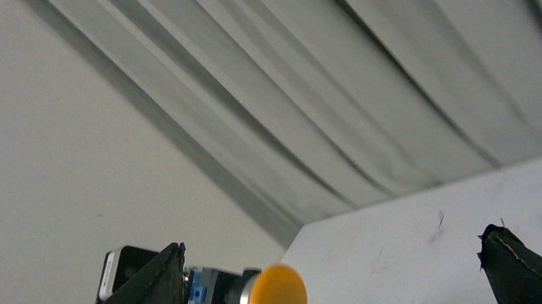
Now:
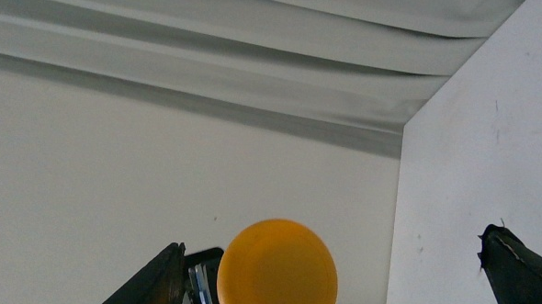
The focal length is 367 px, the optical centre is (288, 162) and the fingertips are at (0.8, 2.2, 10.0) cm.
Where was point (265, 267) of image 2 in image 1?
[280, 294]
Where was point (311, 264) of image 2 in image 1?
[300, 303]
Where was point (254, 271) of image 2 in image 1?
[274, 294]
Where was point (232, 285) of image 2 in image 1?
[261, 298]
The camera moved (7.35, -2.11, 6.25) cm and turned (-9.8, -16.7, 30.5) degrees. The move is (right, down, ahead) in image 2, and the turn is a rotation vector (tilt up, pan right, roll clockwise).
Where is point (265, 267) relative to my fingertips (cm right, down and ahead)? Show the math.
Same point in image 1: (280, 294)
Lens distortion: small
Without the rotation = (280, 294) rotated by (9.8, 16.7, -30.5) degrees = (437, 192)
Shift in x = 437 - 265 = 172 px
Pixels from centre = 437 - 288 = 149 px
Depth = (focal length · move right - pixels from centre · move ahead) / shift = (367 · 7.35 - 149 · 6.25) / 172 = (2697.45 - 931.25) / 172 = 1766.2 / 172 = 10.3 cm
Right of the camera = (x - centre x) · depth / focal length = (265 - 288) · 10.3 / 367 = -0.6 cm
Down from the camera = (y - centre y) · depth / focal length = (267 - 162) · 10.3 / 367 = 2.9 cm
From the fingertips = (right, down, depth) - fingertips = (-0.6, 2.9, 10.3) - (0.8, 2.2, 10.0) = (-1.4, 0.7, 0.3) cm
Would the fingertips close on that exact spot? yes
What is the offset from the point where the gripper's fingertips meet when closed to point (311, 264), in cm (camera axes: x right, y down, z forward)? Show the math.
Same point in image 1: (300, 303)
Lens distortion: small
Without the rotation = (300, 303) rotated by (9.8, 16.7, -30.5) degrees = (461, 191)
Shift in x = 461 - 311 = 150 px
Pixels from centre = 461 - 288 = 173 px
Depth = (focal length · move right - pixels from centre · move ahead) / shift = (367 · 7.35 - 173 · 6.25) / 150 = (2697.45 - 1081.25) / 150 = 1616.2 / 150 = 10.8 cm
Right of the camera = (x - centre x) · depth / focal length = (311 - 288) · 10.8 / 367 = 0.7 cm
Down from the camera = (y - centre y) · depth / focal length = (264 - 162) · 10.8 / 367 = 3.0 cm
From the fingertips = (right, down, depth) - fingertips = (0.7, 3.0, 10.8) - (0.8, 2.2, 10.0) = (-0.1, 0.8, 0.8) cm
Would the fingertips close on that exact spot? maybe
